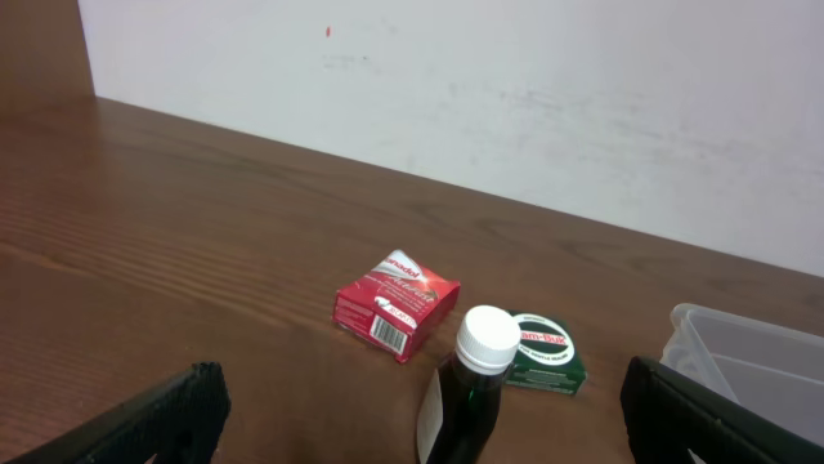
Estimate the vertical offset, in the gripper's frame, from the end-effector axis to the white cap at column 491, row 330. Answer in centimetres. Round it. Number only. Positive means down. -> 6
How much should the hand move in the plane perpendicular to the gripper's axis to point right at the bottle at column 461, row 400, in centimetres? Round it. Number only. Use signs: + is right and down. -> 2, 10
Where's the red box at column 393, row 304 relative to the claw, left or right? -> left
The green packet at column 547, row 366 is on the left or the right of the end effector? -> right
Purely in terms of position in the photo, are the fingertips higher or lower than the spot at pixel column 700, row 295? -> lower
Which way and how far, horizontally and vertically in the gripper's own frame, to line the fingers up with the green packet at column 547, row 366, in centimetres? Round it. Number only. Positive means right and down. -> 10, 16
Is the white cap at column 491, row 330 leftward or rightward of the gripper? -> right
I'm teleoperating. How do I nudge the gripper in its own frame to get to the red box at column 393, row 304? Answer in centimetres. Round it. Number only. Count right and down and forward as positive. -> -2, 12, 19
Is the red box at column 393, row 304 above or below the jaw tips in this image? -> above
